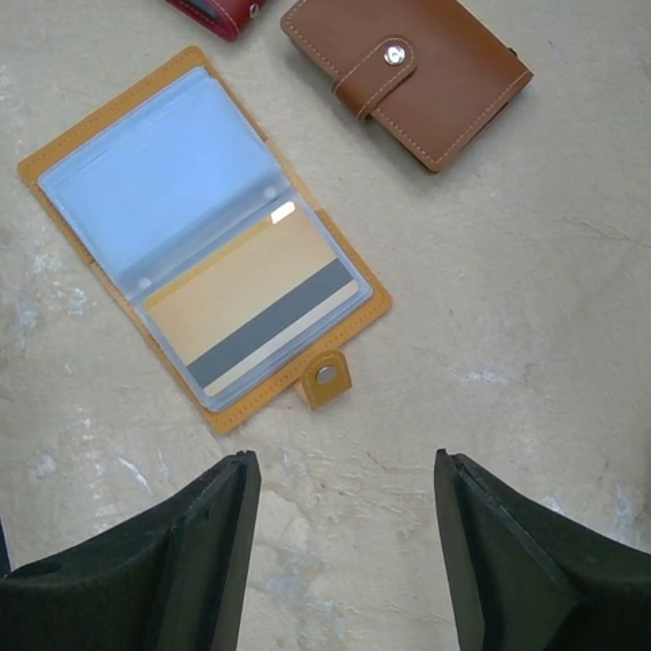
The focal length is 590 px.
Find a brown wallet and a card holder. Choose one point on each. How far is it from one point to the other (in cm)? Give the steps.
Brown wallet: pixel (418, 64), depth: about 27.8 cm
Card holder: pixel (178, 202), depth: about 27.1 cm
Difference in the image plane: about 13.0 cm
Depth difference = 27.8 - 27.1 = 0.7 cm
Straight-line distance = sqrt(difference in the image plane^2 + depth difference^2) = sqrt(13.0^2 + 0.7^2) = 13.0 cm
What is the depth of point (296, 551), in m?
0.273
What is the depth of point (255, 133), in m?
0.280
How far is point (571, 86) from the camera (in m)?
0.308
